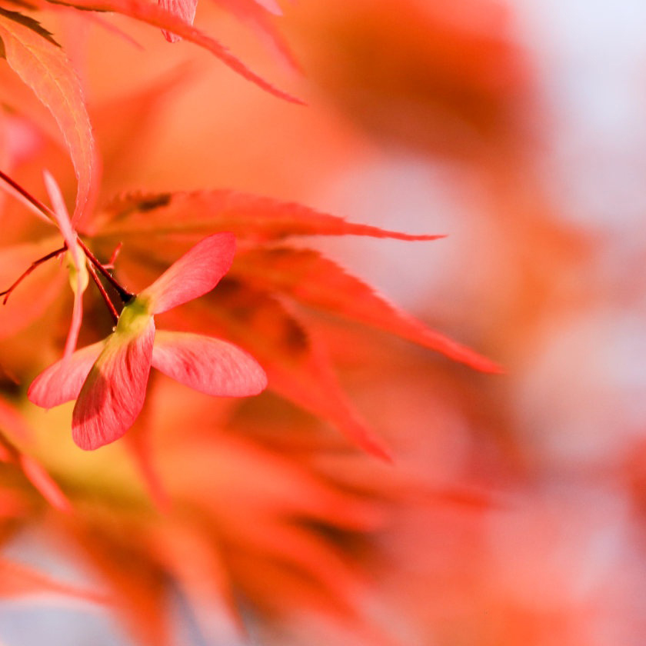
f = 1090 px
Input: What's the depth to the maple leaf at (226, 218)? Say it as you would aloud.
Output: fifteen centimetres
